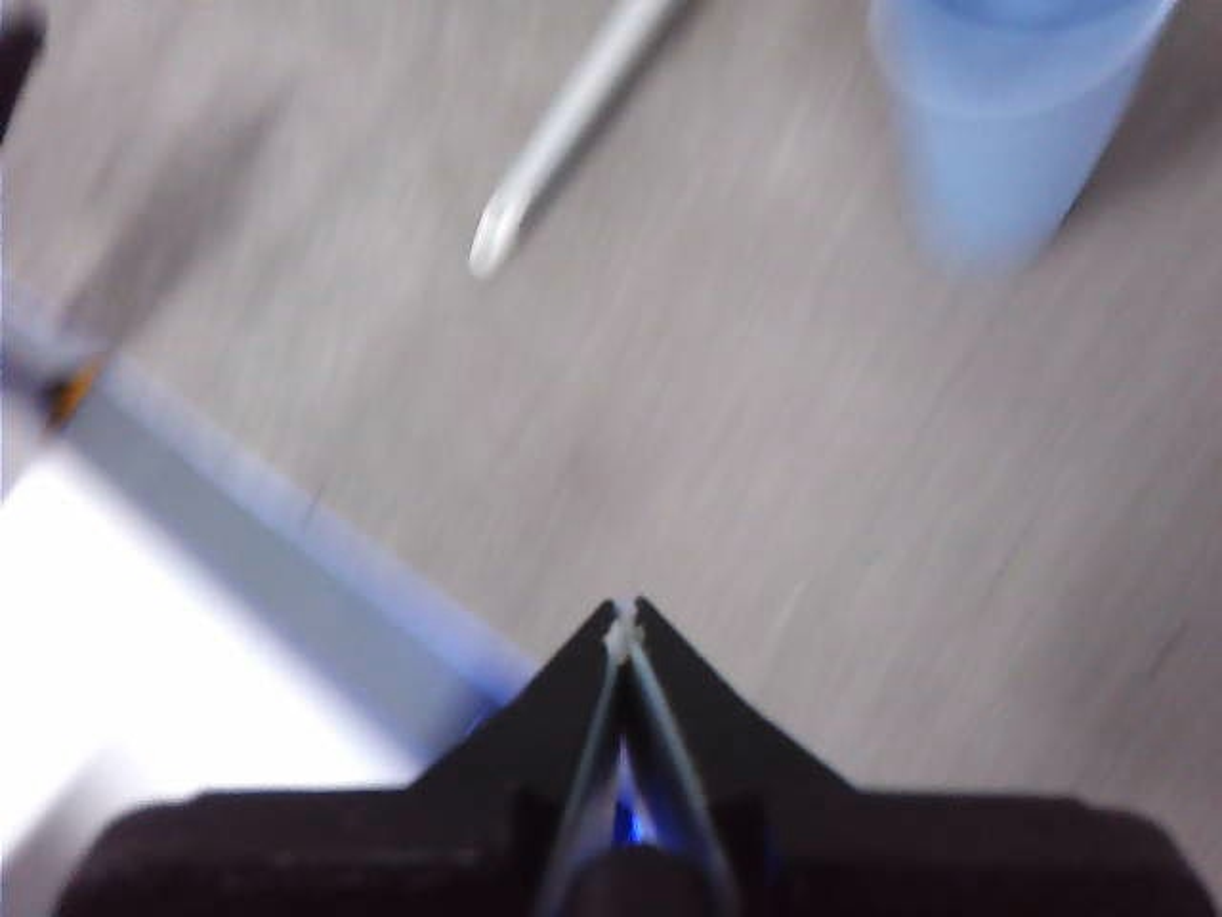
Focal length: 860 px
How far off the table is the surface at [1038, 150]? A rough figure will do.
10 centimeters

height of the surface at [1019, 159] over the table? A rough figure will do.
9 centimeters

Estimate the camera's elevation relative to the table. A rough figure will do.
32 centimeters

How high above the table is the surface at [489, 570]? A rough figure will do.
0 centimeters

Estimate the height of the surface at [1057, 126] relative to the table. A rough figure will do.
11 centimeters

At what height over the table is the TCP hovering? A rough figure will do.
19 centimeters

